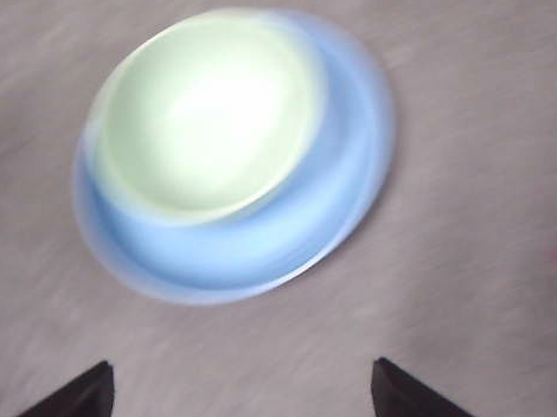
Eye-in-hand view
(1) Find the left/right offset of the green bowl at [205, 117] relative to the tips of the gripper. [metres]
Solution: Roughly 0.026m to the left for the green bowl at [205, 117].
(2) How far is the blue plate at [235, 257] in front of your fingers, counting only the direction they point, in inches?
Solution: Still 8.4in.
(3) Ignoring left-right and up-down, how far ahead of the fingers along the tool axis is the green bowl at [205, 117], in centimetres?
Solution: The green bowl at [205, 117] is 29.2cm ahead.
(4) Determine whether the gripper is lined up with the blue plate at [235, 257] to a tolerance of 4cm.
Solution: No.
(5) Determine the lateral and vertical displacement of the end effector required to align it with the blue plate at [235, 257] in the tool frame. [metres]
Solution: Aligning the claw with the blue plate at [235, 257] in the gripper's frame takes 0.004m to the left and 0.057m down.
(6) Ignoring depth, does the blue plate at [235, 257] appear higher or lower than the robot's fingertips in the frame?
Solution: The blue plate at [235, 257] is higher in the frame.
